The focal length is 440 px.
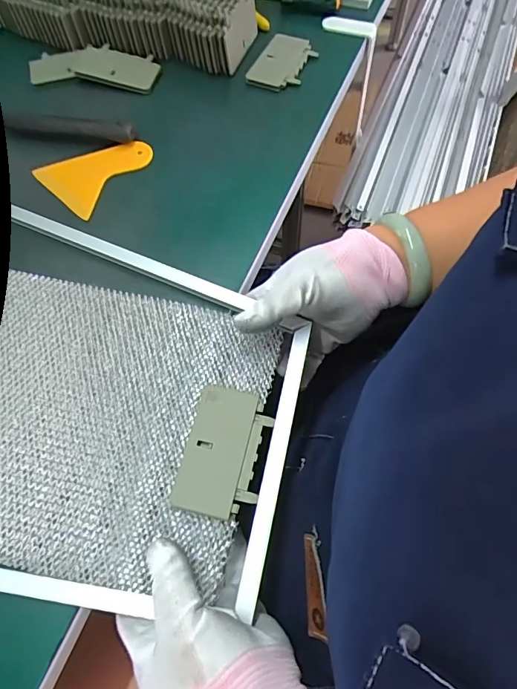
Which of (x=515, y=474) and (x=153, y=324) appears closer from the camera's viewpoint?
(x=515, y=474)

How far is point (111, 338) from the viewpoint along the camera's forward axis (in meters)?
0.340

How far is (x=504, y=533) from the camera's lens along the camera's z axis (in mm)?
127

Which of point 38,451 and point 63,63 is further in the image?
point 63,63

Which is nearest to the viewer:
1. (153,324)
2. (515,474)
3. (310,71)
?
(515,474)

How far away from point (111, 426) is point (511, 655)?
10.34 inches

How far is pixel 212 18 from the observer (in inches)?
17.33

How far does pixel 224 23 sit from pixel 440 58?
1.416 ft

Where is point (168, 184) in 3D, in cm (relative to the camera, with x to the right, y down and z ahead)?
(-8.6, -15.2, 41.9)

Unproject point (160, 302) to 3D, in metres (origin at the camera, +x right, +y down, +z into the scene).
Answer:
(-0.078, -0.033, 0.346)

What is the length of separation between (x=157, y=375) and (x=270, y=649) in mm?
187

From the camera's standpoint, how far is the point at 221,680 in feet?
0.680

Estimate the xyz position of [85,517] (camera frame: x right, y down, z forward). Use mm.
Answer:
(-112, 112, 285)

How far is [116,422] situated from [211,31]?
1.302 feet

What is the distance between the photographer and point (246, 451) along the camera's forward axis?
30.0 centimetres

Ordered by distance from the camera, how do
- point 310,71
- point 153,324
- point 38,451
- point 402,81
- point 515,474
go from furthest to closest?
point 402,81 → point 310,71 → point 153,324 → point 38,451 → point 515,474

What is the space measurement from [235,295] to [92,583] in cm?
21.6

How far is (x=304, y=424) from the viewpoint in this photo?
14.96 inches

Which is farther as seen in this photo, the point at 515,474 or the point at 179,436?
the point at 179,436

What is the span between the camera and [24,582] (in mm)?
265

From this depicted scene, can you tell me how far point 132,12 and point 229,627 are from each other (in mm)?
558

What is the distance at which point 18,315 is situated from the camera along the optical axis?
0.346 metres

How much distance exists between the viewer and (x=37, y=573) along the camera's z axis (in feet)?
0.879
